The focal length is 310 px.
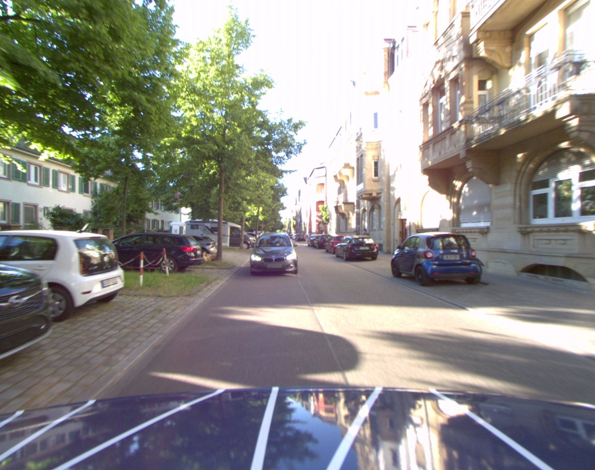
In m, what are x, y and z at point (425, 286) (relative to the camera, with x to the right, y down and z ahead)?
(3.55, 1.46, 8.91)

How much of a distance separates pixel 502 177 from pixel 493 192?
66 centimetres

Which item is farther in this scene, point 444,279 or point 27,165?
point 27,165

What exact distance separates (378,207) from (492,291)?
15.5m

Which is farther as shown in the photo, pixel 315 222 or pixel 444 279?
pixel 315 222

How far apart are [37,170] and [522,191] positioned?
2659cm

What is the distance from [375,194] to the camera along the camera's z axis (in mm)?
22553

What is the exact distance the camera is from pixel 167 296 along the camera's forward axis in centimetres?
745

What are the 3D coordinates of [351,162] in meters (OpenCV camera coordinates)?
(5.40, -7.46, 32.09)

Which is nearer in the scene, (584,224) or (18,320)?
(18,320)

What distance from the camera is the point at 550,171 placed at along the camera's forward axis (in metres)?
9.17

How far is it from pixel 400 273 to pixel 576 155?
5429 millimetres

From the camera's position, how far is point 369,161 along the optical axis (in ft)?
73.9

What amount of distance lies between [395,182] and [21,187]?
78.5 ft

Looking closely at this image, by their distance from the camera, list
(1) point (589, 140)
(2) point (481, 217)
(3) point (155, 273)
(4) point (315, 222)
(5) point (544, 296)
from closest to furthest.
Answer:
1. (1) point (589, 140)
2. (5) point (544, 296)
3. (3) point (155, 273)
4. (2) point (481, 217)
5. (4) point (315, 222)

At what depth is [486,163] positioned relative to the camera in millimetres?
10686

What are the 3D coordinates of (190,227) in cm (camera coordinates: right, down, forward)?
(-1017, -69, 2805)

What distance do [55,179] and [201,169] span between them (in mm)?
14752

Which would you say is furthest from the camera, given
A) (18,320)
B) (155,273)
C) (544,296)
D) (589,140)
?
(155,273)

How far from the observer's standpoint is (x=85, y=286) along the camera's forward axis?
16.3 feet

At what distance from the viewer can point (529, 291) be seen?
876cm

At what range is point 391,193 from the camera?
21500mm

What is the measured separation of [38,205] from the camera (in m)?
19.4
